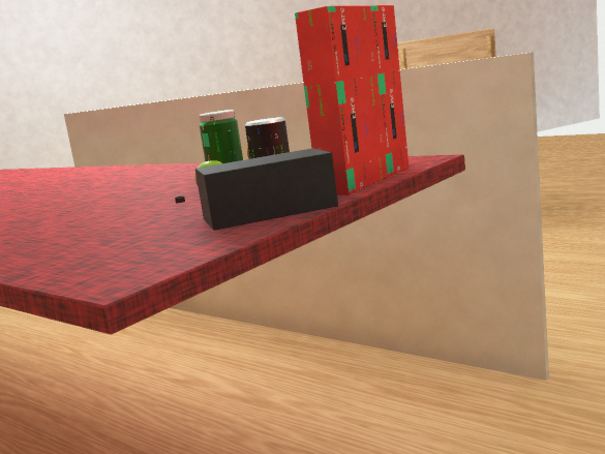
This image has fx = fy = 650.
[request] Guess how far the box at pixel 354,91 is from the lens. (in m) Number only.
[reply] 0.97
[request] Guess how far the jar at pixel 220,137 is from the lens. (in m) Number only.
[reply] 1.21
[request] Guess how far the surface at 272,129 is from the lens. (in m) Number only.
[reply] 1.15
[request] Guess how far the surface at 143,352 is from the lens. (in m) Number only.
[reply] 2.03
